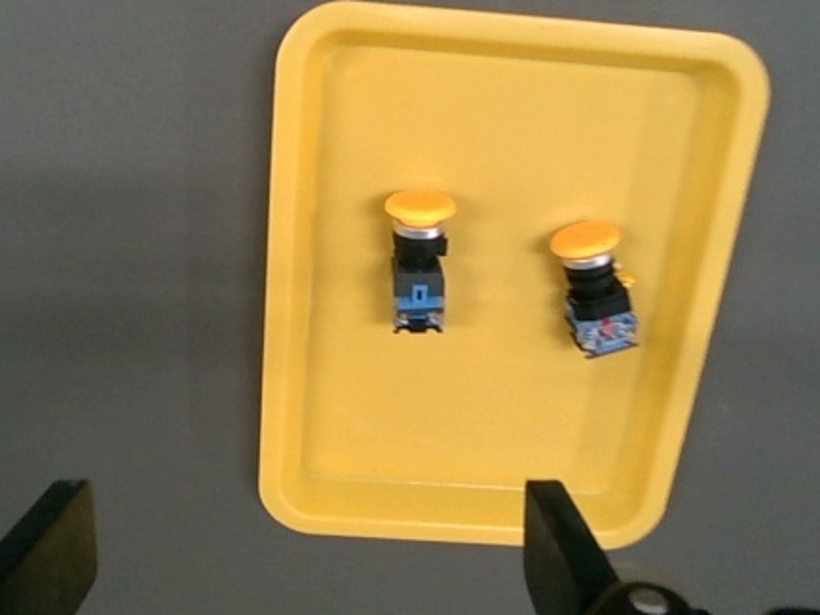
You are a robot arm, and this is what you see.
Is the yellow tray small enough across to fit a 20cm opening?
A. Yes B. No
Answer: B
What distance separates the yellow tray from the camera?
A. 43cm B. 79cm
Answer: A
